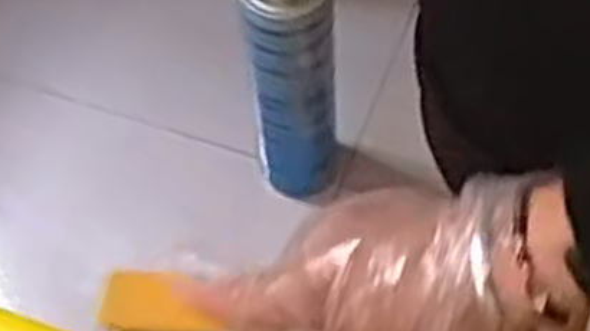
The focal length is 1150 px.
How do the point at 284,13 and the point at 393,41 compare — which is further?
the point at 393,41

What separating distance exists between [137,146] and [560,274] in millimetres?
617

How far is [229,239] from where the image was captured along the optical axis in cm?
94.5

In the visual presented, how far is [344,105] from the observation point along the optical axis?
95.0 centimetres

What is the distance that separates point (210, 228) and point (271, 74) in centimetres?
20.4

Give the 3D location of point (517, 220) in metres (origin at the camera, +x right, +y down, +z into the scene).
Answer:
(0.081, 0.020, 0.416)

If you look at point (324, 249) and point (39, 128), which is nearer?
point (324, 249)

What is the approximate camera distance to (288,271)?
0.43 m

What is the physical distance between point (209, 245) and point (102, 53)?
19.3 centimetres

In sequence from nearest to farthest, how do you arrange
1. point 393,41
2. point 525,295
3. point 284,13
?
point 525,295, point 284,13, point 393,41

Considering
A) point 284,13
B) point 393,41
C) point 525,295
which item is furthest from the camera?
point 393,41

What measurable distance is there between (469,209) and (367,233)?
1.56 inches

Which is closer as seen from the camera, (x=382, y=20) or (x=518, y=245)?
(x=518, y=245)

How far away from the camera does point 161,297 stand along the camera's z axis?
18.75 inches

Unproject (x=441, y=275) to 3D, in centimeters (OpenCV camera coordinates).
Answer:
(5.3, 4.0, 41.2)

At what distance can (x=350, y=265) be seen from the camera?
0.42 metres

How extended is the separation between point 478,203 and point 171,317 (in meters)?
0.14

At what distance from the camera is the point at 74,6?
3.308ft

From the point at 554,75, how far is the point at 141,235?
0.49 m

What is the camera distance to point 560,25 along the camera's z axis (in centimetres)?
54.5

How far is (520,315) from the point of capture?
41.1cm

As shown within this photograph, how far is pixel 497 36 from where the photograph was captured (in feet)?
1.83

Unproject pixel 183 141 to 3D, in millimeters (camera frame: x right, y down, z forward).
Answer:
(-93, -19, 968)
